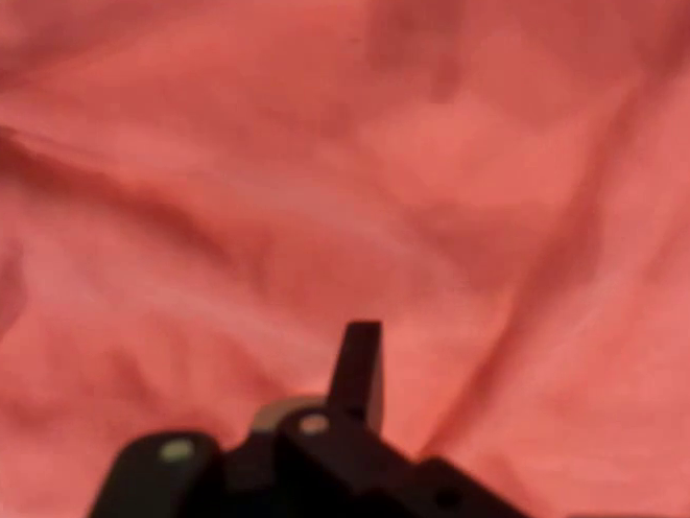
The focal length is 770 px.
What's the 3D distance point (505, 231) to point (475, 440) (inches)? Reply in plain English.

The distance is about 4.1 in.

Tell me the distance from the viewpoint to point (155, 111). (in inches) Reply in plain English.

The camera is 11.3 in from point (155, 111).

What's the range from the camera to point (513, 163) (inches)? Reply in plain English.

I'd estimate 11.5 in.

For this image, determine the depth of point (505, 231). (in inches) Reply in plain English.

The camera is 12.0 in from point (505, 231).

